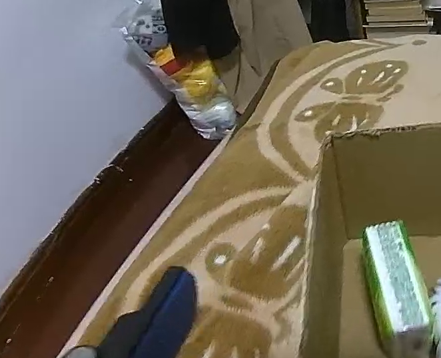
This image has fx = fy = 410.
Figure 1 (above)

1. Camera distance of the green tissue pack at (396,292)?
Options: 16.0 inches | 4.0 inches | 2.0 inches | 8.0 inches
8.0 inches
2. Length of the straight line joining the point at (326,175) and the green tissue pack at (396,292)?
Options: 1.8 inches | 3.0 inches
3.0 inches
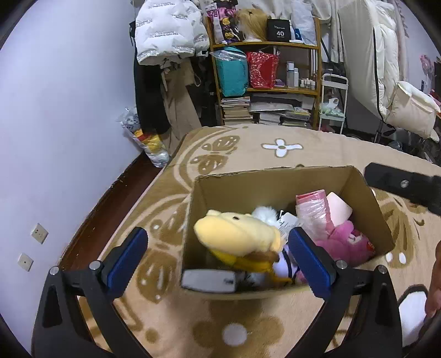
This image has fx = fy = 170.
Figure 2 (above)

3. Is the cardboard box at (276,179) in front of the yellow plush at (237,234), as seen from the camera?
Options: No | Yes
No
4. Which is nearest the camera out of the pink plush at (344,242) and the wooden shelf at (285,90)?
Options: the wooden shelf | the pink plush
the pink plush
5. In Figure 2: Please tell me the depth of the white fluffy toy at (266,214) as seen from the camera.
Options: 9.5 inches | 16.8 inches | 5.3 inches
9.5 inches
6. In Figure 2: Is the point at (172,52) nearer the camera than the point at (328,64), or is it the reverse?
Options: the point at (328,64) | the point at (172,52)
the point at (172,52)
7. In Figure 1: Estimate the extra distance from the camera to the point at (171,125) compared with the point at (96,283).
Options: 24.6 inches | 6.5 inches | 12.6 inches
12.6 inches
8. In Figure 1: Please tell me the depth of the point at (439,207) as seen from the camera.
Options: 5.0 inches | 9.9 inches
9.9 inches
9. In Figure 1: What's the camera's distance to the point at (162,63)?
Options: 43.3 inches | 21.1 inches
43.3 inches
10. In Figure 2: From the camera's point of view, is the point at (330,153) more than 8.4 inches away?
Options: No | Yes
Yes
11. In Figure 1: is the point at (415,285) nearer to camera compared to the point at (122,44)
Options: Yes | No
Yes
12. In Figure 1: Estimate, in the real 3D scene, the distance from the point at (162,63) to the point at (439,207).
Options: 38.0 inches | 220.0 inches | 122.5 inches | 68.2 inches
38.0 inches
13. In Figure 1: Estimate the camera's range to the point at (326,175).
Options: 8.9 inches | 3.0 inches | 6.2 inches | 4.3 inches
8.9 inches
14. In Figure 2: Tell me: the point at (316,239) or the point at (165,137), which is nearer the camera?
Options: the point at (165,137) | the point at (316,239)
the point at (316,239)
